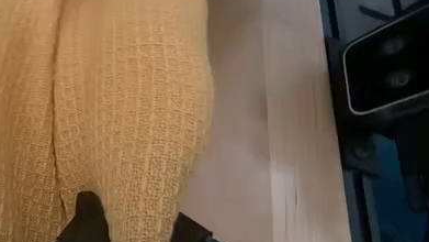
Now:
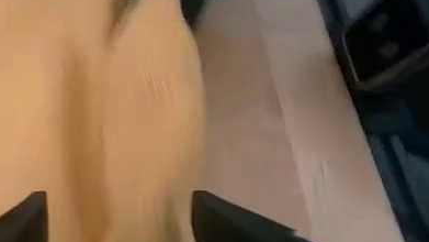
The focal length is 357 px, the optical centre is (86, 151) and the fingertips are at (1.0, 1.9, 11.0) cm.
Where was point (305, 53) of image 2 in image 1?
[300, 63]
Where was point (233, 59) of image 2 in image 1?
[227, 44]
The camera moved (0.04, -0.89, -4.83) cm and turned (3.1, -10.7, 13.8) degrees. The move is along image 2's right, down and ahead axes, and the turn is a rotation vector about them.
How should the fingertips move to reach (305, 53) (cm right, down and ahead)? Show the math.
Same point in image 1: (300, 63)
Lens distortion: small
Corrected for the turn = (300, 63) rotated by (-3.1, 10.7, -13.8) degrees = (368, 10)
Disparity in x = 368 - 305 = 63 px
Pixels from centre = 368 - 86 = 282 px
Depth = (focal length * move right - pixels from centre * move ahead) / disparity = (357 * 0.04 - 282 * (-4.83)) / 63 = (14.28 - (-1362.06)) / 63 = 1376.34 / 63 = 21.8 cm
Right of the camera ≈ 13.6 cm
Down from the camera ≈ -6.0 cm
From the fingertips = (right, down, depth) - fingertips = (13.6, -6.0, 21.8) - (1.0, 1.9, 11.0) = (12.6, -7.9, 10.8) cm
Between the fingers? no
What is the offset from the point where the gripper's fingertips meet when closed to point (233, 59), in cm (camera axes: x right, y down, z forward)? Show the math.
Same point in image 1: (227, 44)
Lens distortion: small
Corrected for the turn = (227, 44) rotated by (-3.1, 10.7, -13.8) degrees = (276, 15)
Disparity in y = 15 - 59 = -44 px
Pixels from centre = 15 - 151 = -136 px
Depth = (focal length * move down - pixels from centre * move ahead) / disparity = (357 * (-0.89) - (-136) * (-4.83)) / (-44) = (-317.73 - 656.88) / (-44) = -974.61 / (-44) = 22.2 cm
Right of the camera = (x - centre x) * depth / focal length = (233 - 86) * 22.2 / 357 = 9.1 cm
Down from the camera = (y - centre y) * depth / focal length = (59 - 151) * 22.2 / 357 = -5.7 cm
From the fingertips = (right, down, depth) - fingertips = (9.1, -5.7, 22.2) - (1.0, 1.9, 11.0) = (8.1, -7.6, 11.2) cm
Between the fingers? no
